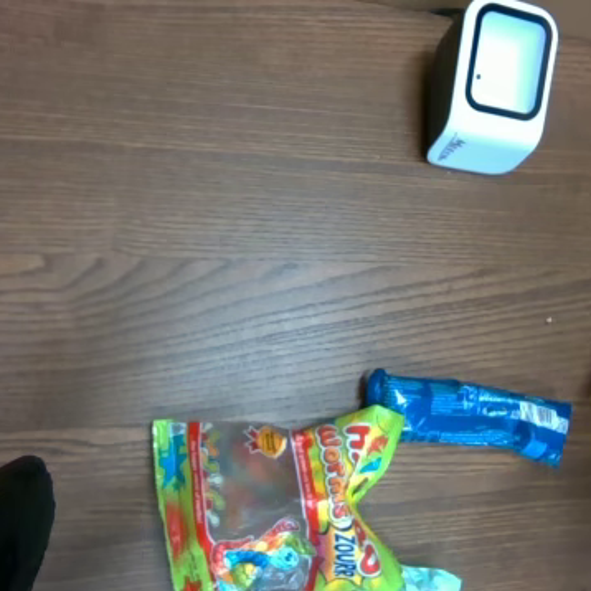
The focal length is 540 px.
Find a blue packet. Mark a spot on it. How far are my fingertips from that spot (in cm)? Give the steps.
Where the fingertips would meet: at (321, 488), depth ≈ 9.5 cm
Blue packet: at (463, 413), depth ≈ 42.0 cm
Ahead = object depth - fingertip depth = 42.0 - 9.5 = 32.5 cm
Right of the fingertips ≈ 10.7 cm
Down from the fingertips ≈ 5.6 cm
Total distance = √(ahead² + right² + down²) = √(32.5² + 10.7² + 5.6²) = 34.7 cm
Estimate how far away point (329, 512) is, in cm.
37.7
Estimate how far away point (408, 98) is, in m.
0.50
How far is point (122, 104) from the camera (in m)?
0.42
